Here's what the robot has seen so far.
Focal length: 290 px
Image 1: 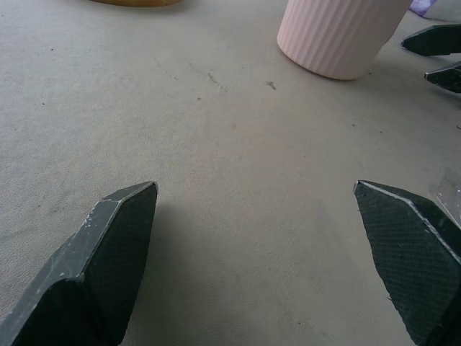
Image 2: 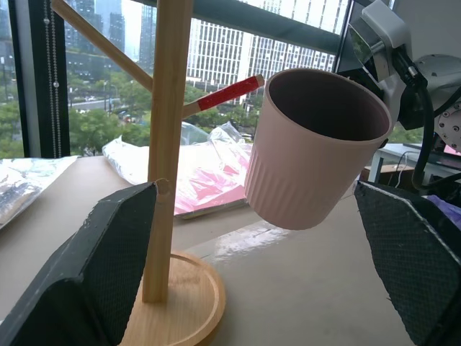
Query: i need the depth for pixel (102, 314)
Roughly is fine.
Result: It's about 6cm away.
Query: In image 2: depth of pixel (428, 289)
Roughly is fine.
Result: Depth: 6cm.
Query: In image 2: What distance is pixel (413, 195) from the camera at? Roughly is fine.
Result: About 8cm from the camera.
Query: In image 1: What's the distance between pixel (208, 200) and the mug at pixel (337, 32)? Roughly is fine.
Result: Close to 15cm.
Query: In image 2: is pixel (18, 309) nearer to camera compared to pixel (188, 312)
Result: yes
